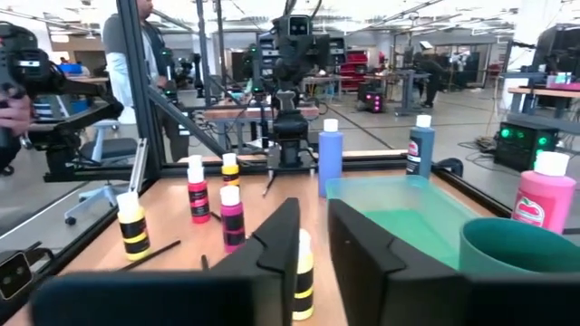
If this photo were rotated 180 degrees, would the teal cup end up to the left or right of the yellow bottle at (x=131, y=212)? left
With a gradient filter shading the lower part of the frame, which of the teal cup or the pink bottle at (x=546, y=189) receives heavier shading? the teal cup
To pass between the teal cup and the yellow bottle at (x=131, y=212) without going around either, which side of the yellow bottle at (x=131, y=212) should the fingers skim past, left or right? right
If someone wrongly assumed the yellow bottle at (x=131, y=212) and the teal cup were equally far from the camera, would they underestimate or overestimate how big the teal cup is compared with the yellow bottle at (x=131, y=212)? overestimate
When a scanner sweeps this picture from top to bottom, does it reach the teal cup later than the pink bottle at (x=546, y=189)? yes
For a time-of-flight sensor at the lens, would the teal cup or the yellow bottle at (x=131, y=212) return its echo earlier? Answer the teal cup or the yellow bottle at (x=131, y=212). the teal cup
